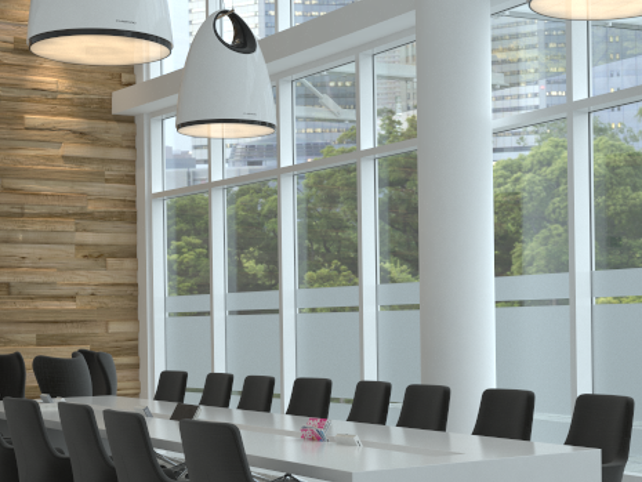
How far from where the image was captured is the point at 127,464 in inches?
241

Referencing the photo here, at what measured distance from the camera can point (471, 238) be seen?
1048 centimetres

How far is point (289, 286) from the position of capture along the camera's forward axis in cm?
1415

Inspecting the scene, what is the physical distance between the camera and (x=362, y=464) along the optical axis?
220 inches

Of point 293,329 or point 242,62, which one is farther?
point 293,329

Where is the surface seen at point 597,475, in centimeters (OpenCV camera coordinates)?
(139, 118, 608)

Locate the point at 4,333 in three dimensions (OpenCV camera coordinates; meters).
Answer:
(-4.11, 1.21, 15.93)

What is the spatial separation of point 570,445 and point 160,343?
10392 mm

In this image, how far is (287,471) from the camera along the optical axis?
5.80 metres

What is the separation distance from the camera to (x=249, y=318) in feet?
49.2

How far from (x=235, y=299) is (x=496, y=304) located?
4.85m

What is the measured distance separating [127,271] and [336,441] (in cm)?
1057

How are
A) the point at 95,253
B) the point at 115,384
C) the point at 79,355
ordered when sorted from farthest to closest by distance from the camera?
the point at 95,253 > the point at 115,384 > the point at 79,355

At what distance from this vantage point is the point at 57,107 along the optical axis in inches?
649

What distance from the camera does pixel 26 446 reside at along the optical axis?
7.39 m

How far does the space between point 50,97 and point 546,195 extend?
8.15m

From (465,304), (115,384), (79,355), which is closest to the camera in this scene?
(465,304)

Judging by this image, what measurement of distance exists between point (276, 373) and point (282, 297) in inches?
38.9

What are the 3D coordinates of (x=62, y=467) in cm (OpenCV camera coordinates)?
(-155, 136, 728)

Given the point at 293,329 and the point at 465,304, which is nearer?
the point at 465,304

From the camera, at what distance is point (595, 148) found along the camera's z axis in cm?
1017

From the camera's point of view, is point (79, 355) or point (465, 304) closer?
point (465, 304)

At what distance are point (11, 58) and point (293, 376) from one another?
19.1 feet
